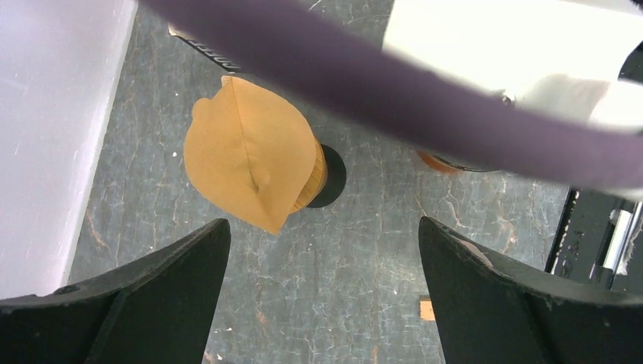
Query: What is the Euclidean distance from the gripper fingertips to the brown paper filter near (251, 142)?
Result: 6.8 in
